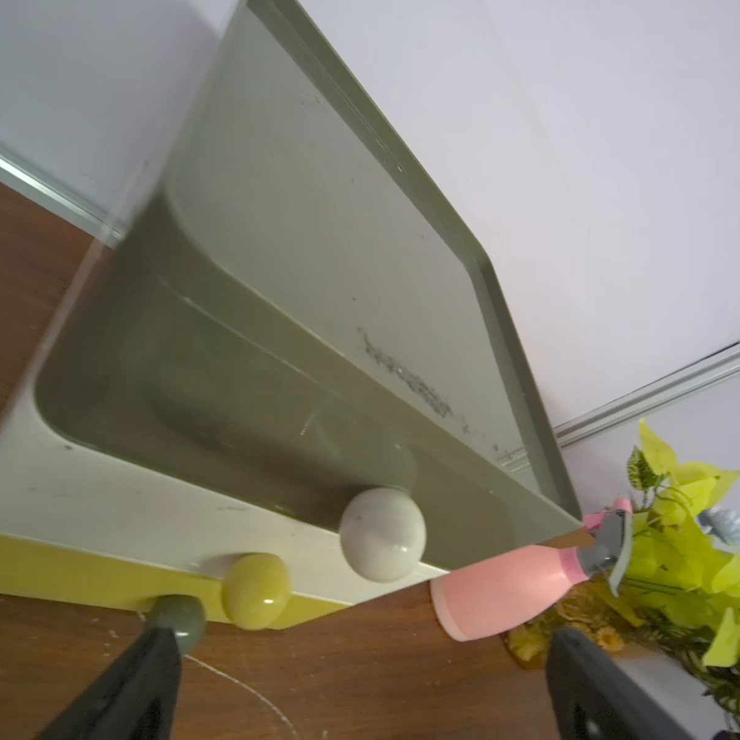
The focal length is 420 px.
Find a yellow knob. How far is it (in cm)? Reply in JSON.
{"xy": [256, 589], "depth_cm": 16.5}
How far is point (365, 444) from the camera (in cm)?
11.5
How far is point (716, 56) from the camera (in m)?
0.298
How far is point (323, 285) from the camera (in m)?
0.111
